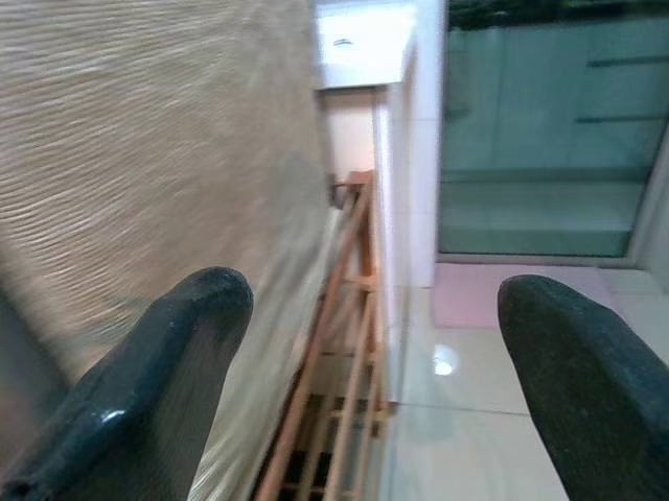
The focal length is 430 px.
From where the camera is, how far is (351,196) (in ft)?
1.908

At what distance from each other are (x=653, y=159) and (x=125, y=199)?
4.438 ft

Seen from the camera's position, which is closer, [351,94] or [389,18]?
[351,94]

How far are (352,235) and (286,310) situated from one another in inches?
7.66

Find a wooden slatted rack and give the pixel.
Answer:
[345, 346]

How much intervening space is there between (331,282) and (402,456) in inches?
24.20

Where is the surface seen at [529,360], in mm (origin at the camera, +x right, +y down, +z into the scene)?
(40, 23, 87)

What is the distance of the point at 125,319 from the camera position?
173 mm

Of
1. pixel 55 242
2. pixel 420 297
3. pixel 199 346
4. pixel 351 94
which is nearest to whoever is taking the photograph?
pixel 199 346

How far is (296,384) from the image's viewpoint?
37.6cm

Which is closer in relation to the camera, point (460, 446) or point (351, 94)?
point (351, 94)

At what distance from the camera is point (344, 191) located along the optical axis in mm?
609

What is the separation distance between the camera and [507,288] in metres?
0.098

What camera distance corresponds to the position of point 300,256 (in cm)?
35.7

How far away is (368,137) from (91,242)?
1.675 ft

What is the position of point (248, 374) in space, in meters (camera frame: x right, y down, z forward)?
(-0.055, 0.079, 0.271)

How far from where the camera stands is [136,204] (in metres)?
0.173

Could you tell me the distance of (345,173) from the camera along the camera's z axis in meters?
0.656
